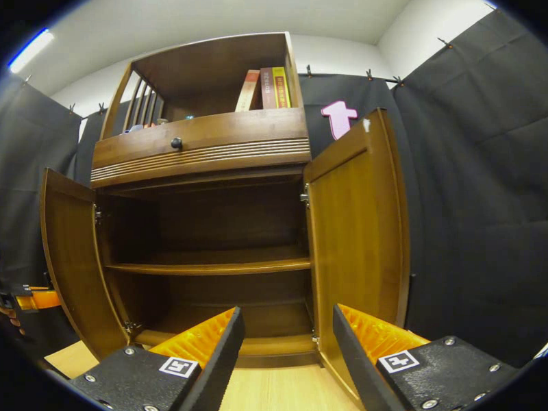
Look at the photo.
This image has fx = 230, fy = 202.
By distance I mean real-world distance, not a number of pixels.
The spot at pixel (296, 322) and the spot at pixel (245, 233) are 438 millimetres apart.
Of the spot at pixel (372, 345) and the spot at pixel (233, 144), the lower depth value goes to the spot at pixel (372, 345).
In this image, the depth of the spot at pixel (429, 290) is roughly 844 millimetres.
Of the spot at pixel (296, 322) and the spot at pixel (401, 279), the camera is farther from the spot at pixel (296, 322).
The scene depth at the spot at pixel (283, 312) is 799 millimetres.
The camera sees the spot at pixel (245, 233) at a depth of 855 millimetres.
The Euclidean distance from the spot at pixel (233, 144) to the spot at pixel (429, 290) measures 1172 millimetres.
